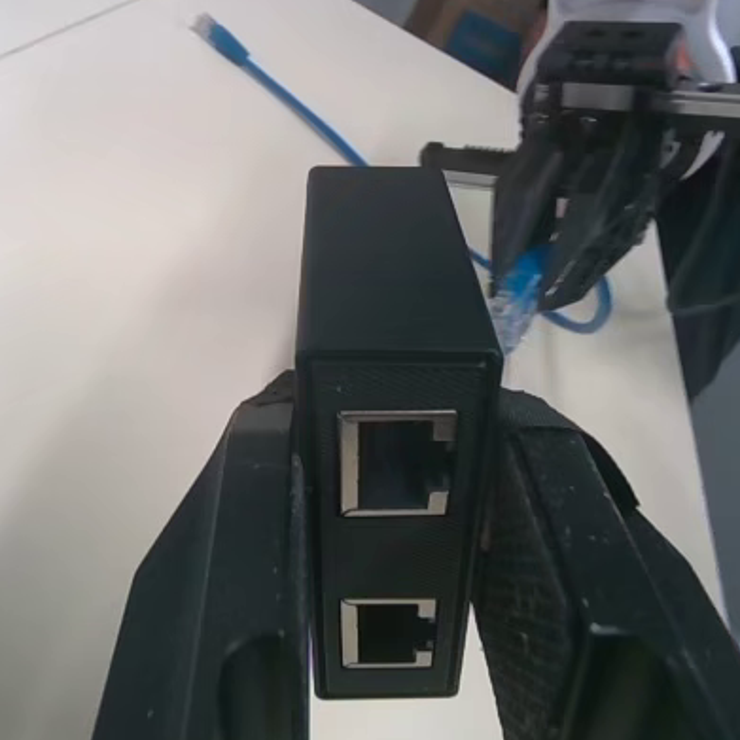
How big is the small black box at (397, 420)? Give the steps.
True span ~ 7.3 cm
Edge pixels: (392, 694), (402, 168)
Span in pixels = sqrt((402 - 392)**2 + (694 - 168)**2) = 526 px
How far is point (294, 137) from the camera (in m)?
0.407
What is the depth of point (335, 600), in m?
0.087
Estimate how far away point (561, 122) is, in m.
0.212
